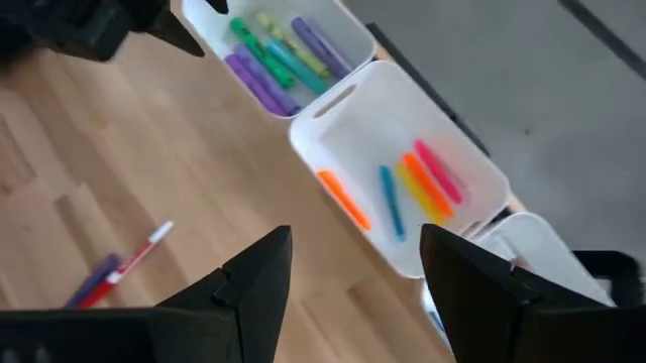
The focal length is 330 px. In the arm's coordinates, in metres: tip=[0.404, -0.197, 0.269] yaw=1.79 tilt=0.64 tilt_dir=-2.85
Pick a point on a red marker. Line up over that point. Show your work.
Red marker: at (431, 161)
Spot straight below the gripper: (350, 265)
Error right in the image ≈ 0.097 m
Error up in the image ≈ 0.117 m
Image right, in the arm's axes = (cos(yaw), sin(yaw)) = (cos(1.79), sin(1.79)) = (-0.217, 0.976)
Image up, in the arm's axes = (-sin(yaw), cos(yaw)) = (-0.976, -0.217)
Move = error right · image right + error up · image up = 0.097 · (-0.217, 0.976) + 0.117 · (-0.976, -0.217) = (-0.135, 0.069) m
Goal = tip + move = (0.404, -0.197) + (-0.135, 0.069) = (0.269, -0.128) m
Length of the move = √((-0.135)² + 0.069²) = 0.152 m
Lined up before the move (within 0.02 m)? 0.152 ≥ 0.02, so no
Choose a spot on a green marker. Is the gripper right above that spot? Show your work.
Green marker: at (281, 74)
Spot straight below the gripper: (350, 265)
Error right in the image ≈ -0.082 m
Error up in the image ≈ 0.228 m
Image right, in the arm's axes = (cos(yaw), sin(yaw)) = (cos(1.79), sin(1.79)) = (-0.217, 0.976)
Image up, in the arm's axes = (-sin(yaw), cos(yaw)) = (-0.976, -0.217)
Move = error right · image right + error up · image up = -0.082 · (-0.217, 0.976) + 0.228 · (-0.976, -0.217) = (-0.205, -0.130) m
Goal = tip + move = (0.404, -0.197) + (-0.205, -0.130) = (0.199, -0.327) m
Length of the move = √((-0.205)² + (-0.130)²) = 0.243 m
Lined up (within 0.02 m)? 0.243 ≥ 0.02, so no
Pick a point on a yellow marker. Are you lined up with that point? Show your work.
Yellow marker: at (263, 18)
Spot straight below the gripper: (350, 265)
Error right in the image ≈ -0.109 m
Error up in the image ≈ 0.313 m
Image right, in the arm's axes = (cos(yaw), sin(yaw)) = (cos(1.79), sin(1.79)) = (-0.217, 0.976)
Image up, in the arm's axes = (-sin(yaw), cos(yaw)) = (-0.976, -0.217)
Move = error right · image right + error up · image up = -0.109 · (-0.217, 0.976) + 0.313 · (-0.976, -0.217) = (-0.282, -0.174) m
Goal = tip + move = (0.404, -0.197) + (-0.282, -0.174) = (0.122, -0.371) m
Length of the move = √((-0.282)² + (-0.174)²) = 0.331 m
Lined up (within 0.02 m)? 0.331 ≥ 0.02, so no
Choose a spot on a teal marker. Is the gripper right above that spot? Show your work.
Teal marker: at (279, 50)
Spot straight below the gripper: (350, 265)
Error right in the image ≈ -0.085 m
Error up in the image ≈ 0.261 m
Image right, in the arm's axes = (cos(yaw), sin(yaw)) = (cos(1.79), sin(1.79)) = (-0.217, 0.976)
Image up, in the arm's axes = (-sin(yaw), cos(yaw)) = (-0.976, -0.217)
Move = error right · image right + error up · image up = -0.085 · (-0.217, 0.976) + 0.261 · (-0.976, -0.217) = (-0.236, -0.140) m
Goal = tip + move = (0.404, -0.197) + (-0.236, -0.140) = (0.168, -0.337) m
Length of the move = √((-0.236)² + (-0.140)²) = 0.274 m
Lined up (within 0.02 m)? 0.274 ≥ 0.02, so no
